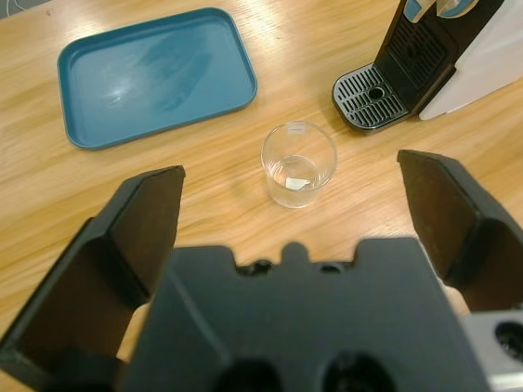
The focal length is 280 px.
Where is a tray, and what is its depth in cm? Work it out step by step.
Location: (135, 81)
Edge pixels: (61, 100), (246, 52)
Apparent size = √((246 - 61)² + (100 - 52)²) = 191 px
Physical size ≈ 24.1 cm
Distance from the camera = focal length · physical size / apparent size = 280 · 24.1 / 191 = 35.3 cm
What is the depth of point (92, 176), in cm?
32.3
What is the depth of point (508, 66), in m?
0.308
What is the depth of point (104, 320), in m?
0.073
